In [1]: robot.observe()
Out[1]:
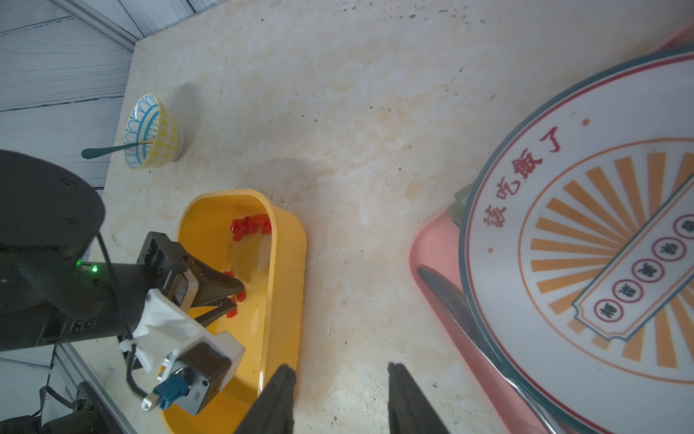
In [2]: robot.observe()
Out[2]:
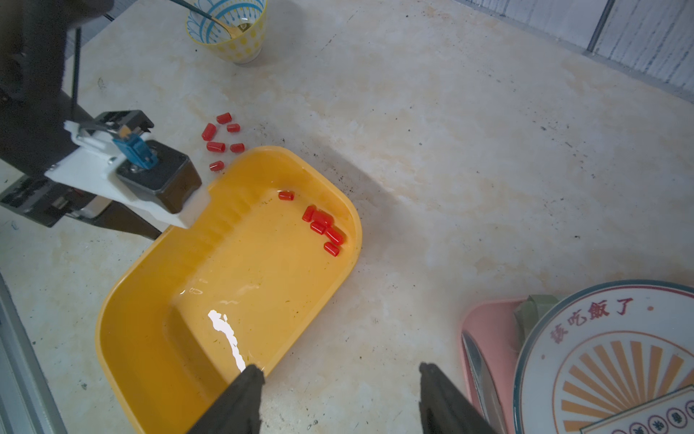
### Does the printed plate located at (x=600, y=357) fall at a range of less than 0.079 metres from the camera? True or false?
false

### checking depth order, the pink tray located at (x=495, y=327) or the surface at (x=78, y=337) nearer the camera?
pink tray located at (x=495, y=327)

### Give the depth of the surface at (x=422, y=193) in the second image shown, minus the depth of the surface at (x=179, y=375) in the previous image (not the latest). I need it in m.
0.114

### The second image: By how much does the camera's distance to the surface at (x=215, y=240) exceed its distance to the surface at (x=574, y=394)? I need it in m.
0.087

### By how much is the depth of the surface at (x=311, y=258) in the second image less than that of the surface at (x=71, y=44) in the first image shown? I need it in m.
0.271

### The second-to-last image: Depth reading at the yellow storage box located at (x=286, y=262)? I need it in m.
0.227

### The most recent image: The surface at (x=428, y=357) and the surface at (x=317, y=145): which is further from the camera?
surface at (x=317, y=145)

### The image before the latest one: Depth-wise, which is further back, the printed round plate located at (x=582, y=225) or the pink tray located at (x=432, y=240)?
pink tray

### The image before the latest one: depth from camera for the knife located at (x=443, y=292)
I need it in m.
0.200

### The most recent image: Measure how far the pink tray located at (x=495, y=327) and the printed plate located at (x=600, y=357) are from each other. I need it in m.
0.075

